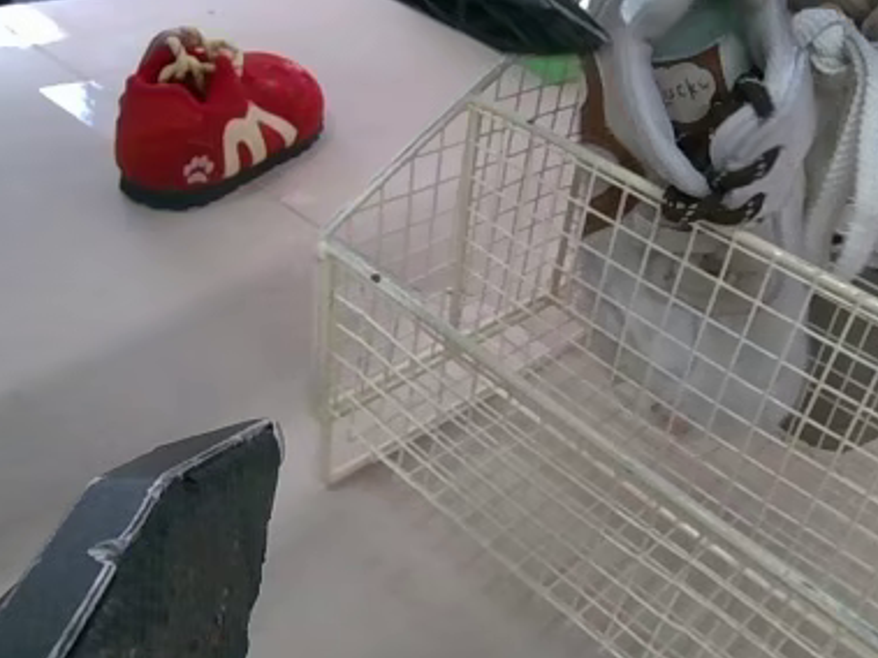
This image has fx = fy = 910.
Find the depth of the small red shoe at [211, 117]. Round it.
45 cm.
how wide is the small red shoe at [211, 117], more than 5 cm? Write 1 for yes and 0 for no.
1
